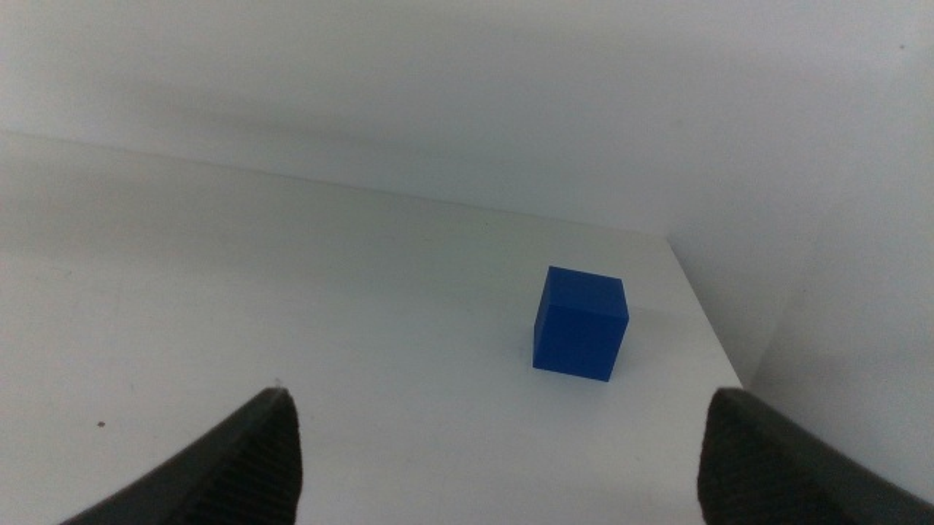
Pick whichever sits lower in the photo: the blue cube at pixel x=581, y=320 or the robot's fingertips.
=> The robot's fingertips are lower in the photo.
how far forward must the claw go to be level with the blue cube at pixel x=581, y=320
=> Approximately 25.8 centimetres.
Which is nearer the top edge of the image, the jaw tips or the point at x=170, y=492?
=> The jaw tips are closer to the top edge than the point at x=170, y=492.
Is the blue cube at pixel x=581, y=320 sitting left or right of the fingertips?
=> Looks like right.
